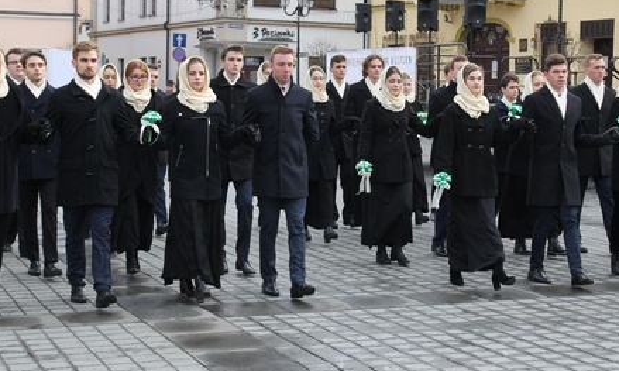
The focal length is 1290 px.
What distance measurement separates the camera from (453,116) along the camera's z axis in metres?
10.6

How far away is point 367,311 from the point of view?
9.49 meters

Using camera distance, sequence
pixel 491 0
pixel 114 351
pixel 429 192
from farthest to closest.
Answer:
1. pixel 491 0
2. pixel 429 192
3. pixel 114 351

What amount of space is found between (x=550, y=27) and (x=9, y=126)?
93.1ft

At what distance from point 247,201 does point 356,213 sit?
3455 millimetres

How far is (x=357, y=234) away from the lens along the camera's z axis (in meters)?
14.5

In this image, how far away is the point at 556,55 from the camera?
11.1 m

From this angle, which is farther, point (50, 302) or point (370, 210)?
point (370, 210)

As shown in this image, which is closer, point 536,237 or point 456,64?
point 536,237

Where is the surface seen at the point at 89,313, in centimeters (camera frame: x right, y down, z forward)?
(-157, 92, 924)

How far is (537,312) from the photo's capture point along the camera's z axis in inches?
374

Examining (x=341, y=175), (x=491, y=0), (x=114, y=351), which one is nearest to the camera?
(x=114, y=351)

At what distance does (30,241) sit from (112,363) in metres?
4.09

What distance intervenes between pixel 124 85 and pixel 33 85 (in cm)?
86

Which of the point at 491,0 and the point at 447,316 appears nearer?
the point at 447,316

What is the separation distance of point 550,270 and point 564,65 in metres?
2.01

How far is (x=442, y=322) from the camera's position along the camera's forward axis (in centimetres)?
905

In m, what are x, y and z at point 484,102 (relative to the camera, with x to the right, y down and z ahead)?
(1.43, -0.68, 10.55)

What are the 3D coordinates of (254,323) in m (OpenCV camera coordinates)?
(-0.38, 0.95, 8.89)

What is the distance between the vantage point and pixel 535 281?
10.9m

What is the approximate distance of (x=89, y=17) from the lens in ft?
228

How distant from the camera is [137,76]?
11.3 metres

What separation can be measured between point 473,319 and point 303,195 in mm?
1747
